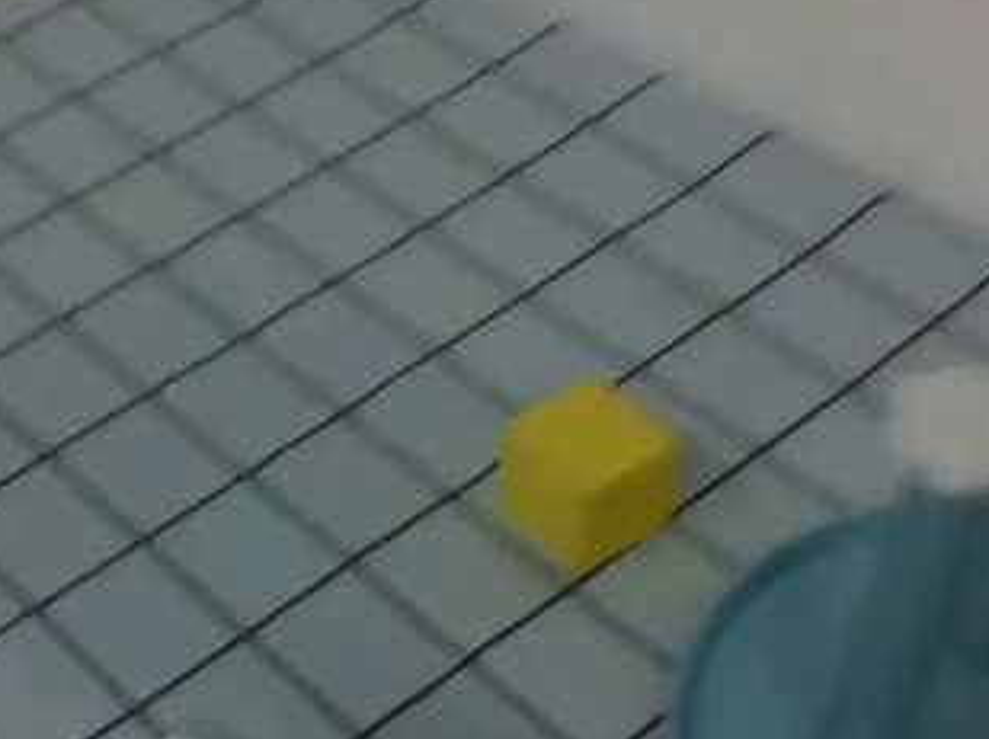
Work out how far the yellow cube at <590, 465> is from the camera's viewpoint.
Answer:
Roughly 53.2 centimeters
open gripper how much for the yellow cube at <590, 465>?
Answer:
Roughly 5.1 centimeters
